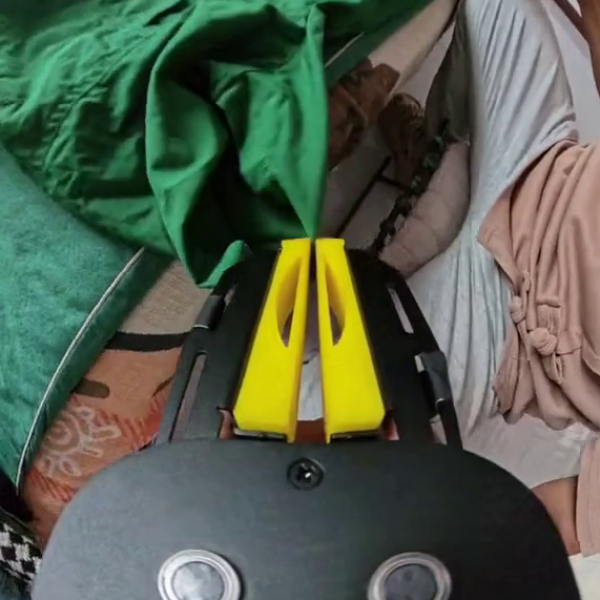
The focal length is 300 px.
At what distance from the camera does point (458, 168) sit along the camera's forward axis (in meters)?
0.522

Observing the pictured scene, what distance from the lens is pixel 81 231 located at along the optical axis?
0.834 feet

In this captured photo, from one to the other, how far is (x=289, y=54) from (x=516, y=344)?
493 millimetres

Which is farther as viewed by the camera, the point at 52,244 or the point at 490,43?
the point at 490,43

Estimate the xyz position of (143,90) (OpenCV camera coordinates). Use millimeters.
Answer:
(-156, -193, 215)

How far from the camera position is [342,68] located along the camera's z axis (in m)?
0.270

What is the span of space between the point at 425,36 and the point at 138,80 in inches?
17.80

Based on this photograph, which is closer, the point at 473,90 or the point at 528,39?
the point at 528,39

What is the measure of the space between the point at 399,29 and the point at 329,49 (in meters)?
0.166

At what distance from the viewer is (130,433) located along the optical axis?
12.60 inches

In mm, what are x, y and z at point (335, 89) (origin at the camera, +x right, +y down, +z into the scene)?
(39, -234, 276)

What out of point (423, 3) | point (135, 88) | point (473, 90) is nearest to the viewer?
point (135, 88)

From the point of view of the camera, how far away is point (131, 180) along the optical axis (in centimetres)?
23.8

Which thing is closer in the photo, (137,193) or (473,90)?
(137,193)

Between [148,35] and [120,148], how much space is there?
13.5 centimetres

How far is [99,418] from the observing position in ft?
0.962

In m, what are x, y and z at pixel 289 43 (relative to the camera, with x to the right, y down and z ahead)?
(-0.014, -0.259, 0.228)

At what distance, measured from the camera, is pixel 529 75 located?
13.55 inches

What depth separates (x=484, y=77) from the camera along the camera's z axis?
405 mm

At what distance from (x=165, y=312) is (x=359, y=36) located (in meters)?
0.404

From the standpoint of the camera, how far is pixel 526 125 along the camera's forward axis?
1.282ft

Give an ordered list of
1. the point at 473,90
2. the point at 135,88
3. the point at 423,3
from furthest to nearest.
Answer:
the point at 473,90 > the point at 423,3 > the point at 135,88
